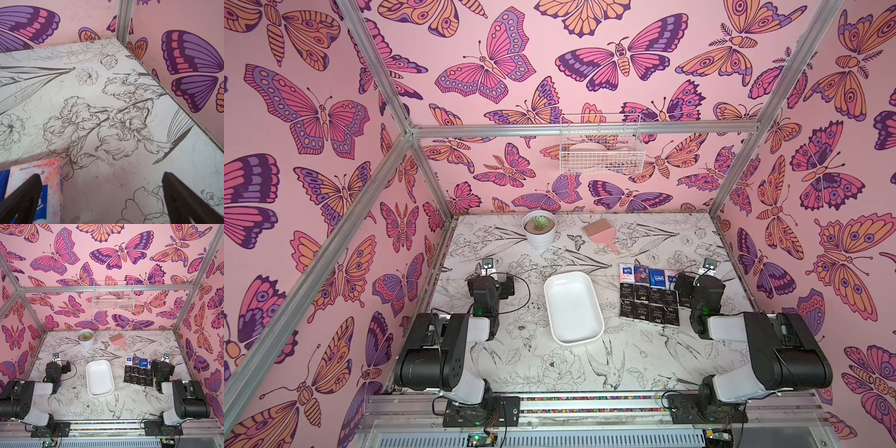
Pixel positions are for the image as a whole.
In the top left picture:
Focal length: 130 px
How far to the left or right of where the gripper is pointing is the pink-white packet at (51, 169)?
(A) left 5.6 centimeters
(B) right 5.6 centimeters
A
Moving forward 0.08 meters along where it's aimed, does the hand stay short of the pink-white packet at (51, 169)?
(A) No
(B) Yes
A
